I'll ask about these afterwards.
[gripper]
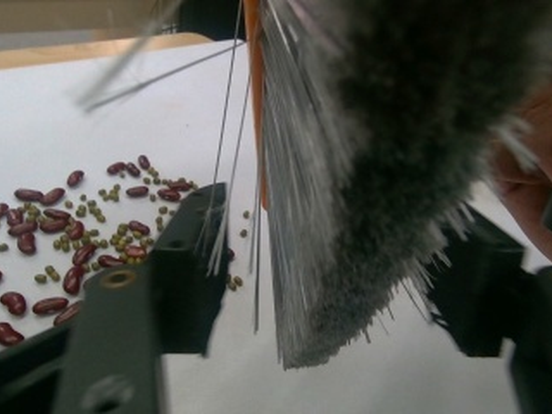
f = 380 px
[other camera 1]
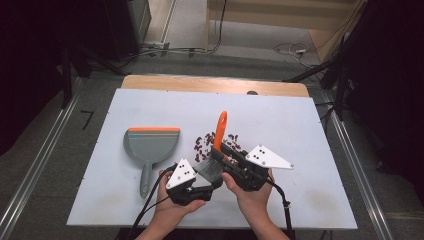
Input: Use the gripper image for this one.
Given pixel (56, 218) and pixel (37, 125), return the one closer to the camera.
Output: pixel (56, 218)
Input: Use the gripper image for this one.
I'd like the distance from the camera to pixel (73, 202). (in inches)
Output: 10 inches
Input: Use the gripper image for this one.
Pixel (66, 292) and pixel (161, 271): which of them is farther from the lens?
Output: pixel (66, 292)
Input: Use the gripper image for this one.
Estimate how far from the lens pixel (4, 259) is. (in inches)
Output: 8 inches
